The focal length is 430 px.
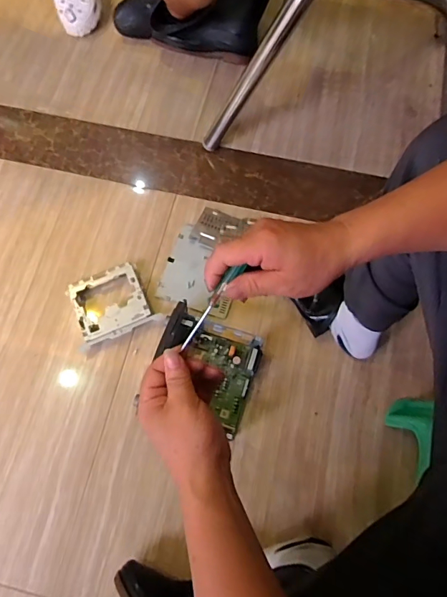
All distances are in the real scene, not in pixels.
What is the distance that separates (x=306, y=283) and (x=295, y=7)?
1.761ft

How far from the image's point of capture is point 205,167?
3.271 feet

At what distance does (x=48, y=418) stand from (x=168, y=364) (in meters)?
0.513

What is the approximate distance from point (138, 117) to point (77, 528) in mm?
906

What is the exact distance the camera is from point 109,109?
1.059 m

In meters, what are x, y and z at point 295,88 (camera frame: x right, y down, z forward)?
(0.196, -0.571, 1.149)

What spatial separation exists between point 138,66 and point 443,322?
992 mm

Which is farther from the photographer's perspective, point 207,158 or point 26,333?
point 207,158

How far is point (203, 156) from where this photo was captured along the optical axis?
3.304 ft

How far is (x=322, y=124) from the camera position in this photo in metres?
1.036

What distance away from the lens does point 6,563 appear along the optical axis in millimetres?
730

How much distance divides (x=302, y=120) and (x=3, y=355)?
0.858m

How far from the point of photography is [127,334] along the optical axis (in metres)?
0.860

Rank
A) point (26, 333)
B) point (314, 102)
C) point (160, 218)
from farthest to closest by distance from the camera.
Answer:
point (314, 102) > point (160, 218) > point (26, 333)

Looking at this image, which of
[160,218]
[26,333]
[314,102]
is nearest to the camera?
[26,333]

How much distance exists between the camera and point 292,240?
0.366 m

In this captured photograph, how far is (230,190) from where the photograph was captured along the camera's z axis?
3.207 ft

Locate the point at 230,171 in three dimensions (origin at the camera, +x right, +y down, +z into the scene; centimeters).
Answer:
(1.6, -30.0, 99.7)

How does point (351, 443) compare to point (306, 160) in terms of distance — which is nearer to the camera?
point (351, 443)

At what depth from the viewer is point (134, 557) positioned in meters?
0.731

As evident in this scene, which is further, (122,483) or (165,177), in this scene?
(165,177)

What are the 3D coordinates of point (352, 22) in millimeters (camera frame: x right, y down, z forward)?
(335, -719, 1100)

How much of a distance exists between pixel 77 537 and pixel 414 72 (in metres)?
1.327
